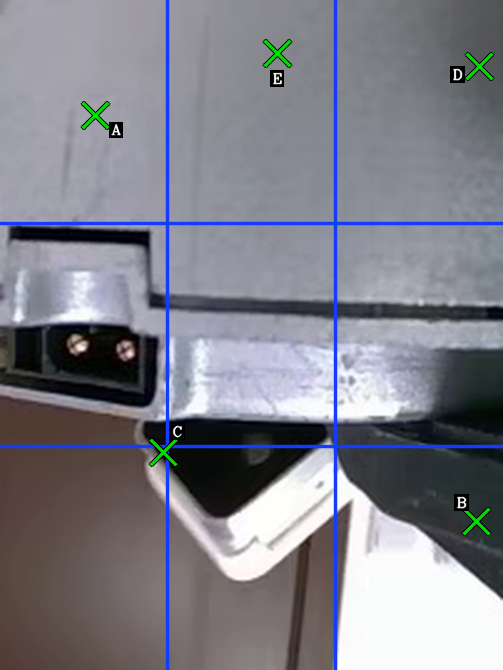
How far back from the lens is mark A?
Around 6.7cm.
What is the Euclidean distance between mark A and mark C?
Looks like 20.6cm.
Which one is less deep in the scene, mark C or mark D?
Mark D is nearer the lens.
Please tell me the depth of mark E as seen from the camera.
6.3cm.
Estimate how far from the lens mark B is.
About 7.3cm from the camera.
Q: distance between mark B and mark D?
Around 3.3cm, point to point.
